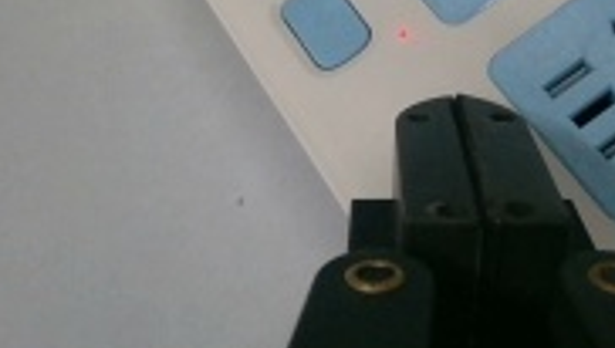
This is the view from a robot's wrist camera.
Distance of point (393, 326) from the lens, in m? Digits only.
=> 0.065
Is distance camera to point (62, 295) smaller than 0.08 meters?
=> No.
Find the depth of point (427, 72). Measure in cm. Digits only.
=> 11.9
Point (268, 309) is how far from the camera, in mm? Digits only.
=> 148
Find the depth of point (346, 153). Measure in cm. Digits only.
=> 12.1
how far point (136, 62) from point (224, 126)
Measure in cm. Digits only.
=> 3.1
